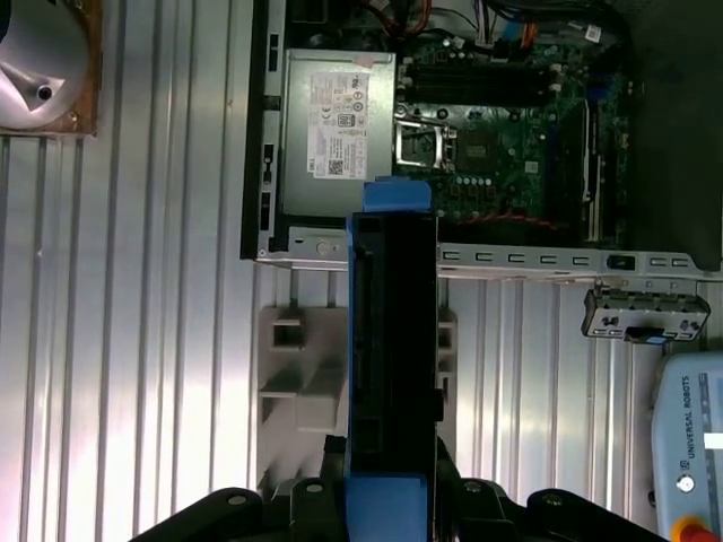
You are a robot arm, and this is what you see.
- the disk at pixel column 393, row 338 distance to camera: 12.3 centimetres
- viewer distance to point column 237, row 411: 47.0 centimetres
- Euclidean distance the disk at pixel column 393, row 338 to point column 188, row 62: 47.6 centimetres
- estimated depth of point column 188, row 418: 47.0 centimetres
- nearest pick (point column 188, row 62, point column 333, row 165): Point column 333, row 165
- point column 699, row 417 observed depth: 43.4 centimetres
